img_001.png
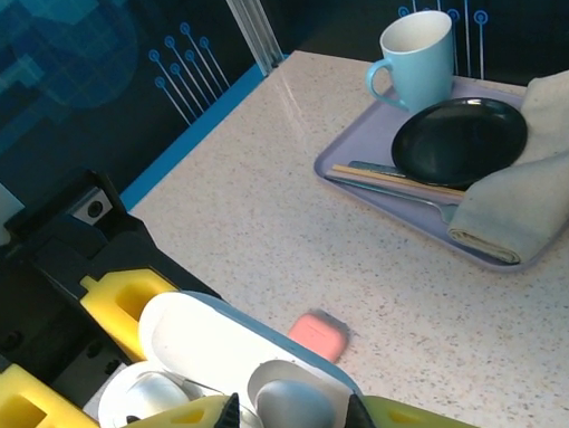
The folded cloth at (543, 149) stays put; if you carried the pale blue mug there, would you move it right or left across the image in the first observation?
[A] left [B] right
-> B
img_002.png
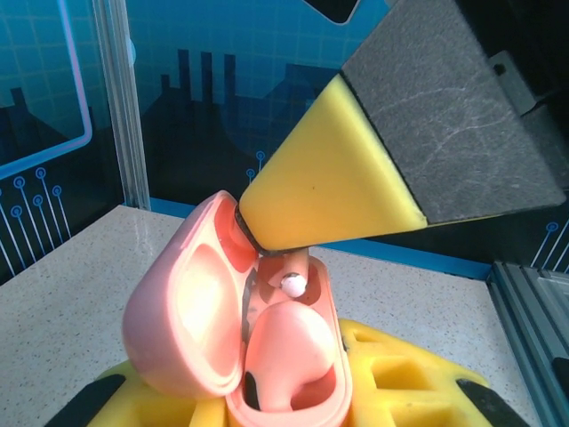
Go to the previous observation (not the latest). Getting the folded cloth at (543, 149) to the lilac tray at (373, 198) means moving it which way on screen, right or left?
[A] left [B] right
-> A
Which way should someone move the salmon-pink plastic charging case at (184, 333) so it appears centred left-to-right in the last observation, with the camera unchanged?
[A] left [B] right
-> B
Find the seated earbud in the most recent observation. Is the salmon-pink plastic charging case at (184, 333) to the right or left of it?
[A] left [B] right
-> A
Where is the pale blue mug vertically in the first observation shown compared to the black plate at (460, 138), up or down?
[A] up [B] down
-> A
